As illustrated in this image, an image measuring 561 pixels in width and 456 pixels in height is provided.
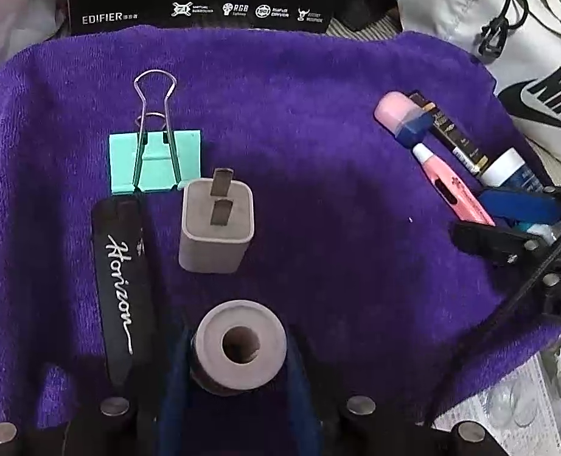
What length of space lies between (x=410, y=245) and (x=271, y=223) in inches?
3.00

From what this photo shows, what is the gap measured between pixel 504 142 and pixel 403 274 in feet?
0.54

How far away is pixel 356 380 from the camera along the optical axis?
0.14 m

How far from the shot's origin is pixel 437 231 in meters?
0.20

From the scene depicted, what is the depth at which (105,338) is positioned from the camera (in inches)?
4.57

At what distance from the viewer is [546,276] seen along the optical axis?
0.14m

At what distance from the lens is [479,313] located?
0.596 ft

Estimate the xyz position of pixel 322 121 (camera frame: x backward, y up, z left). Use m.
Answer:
(-0.219, 0.064, -0.026)

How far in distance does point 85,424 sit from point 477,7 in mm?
341

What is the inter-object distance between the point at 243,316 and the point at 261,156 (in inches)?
3.92

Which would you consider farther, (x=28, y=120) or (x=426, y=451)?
(x=28, y=120)

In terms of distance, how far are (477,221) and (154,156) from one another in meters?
0.18

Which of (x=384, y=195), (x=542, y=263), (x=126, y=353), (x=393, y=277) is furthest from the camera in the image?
(x=384, y=195)

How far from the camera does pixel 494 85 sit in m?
0.26

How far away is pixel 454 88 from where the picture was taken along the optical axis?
0.27 m

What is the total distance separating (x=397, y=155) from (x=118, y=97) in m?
0.17

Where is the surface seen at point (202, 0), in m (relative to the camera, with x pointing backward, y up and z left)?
(-0.228, 0.164, 0.051)

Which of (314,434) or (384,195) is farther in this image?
(384,195)

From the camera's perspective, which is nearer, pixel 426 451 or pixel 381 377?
pixel 426 451

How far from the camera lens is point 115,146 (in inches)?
5.80

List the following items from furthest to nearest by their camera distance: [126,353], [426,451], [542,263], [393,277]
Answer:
[393,277]
[542,263]
[126,353]
[426,451]

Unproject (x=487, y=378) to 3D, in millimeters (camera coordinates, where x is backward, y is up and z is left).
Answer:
(-127, -59, -87)

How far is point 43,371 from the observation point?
0.10 metres
